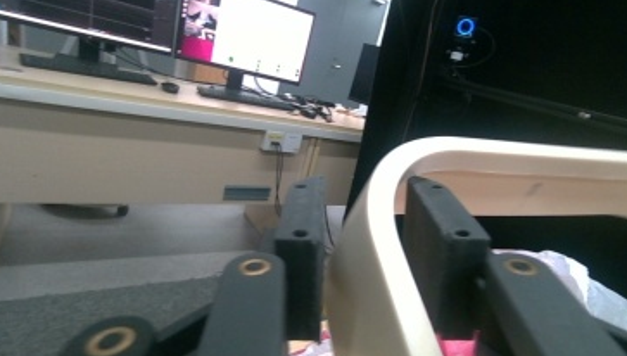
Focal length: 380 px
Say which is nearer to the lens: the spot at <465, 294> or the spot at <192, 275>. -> the spot at <465, 294>
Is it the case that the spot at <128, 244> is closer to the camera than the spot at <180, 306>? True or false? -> false
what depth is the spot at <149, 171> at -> about 1.38 m
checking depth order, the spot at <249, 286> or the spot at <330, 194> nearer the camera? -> the spot at <249, 286>
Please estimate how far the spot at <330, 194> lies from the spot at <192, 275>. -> about 0.71 m
